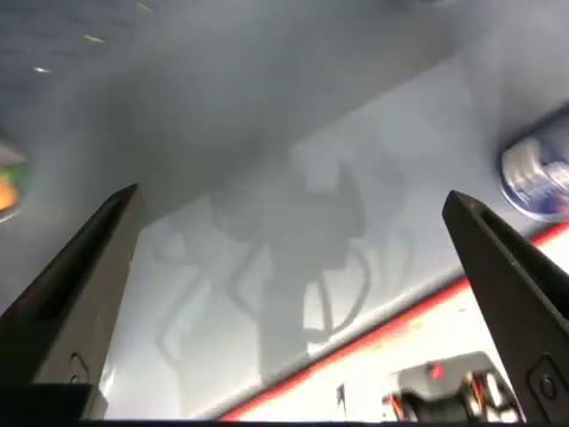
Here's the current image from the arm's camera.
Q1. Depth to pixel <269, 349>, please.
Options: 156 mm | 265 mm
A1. 265 mm

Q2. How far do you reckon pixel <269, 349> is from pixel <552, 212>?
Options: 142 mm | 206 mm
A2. 206 mm

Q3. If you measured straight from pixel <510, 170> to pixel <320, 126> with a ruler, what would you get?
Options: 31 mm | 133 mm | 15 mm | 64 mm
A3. 133 mm

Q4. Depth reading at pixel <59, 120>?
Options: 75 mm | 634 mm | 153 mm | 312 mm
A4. 312 mm

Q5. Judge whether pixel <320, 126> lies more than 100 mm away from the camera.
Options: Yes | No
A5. Yes

